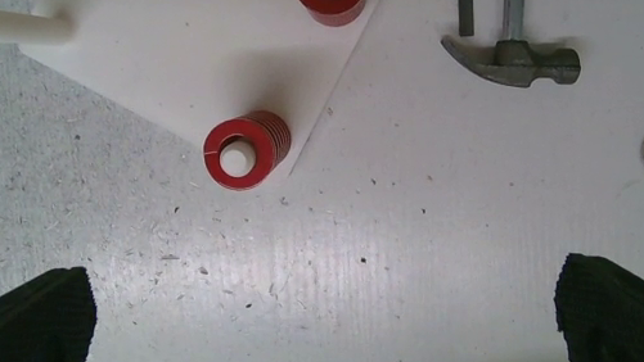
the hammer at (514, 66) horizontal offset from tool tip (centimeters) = 9.5 right
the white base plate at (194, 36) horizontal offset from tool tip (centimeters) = 6.2 left
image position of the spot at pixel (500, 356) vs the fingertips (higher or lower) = lower
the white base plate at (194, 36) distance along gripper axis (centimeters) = 17.2
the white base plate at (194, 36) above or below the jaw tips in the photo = above
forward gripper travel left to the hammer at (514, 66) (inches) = 6.1
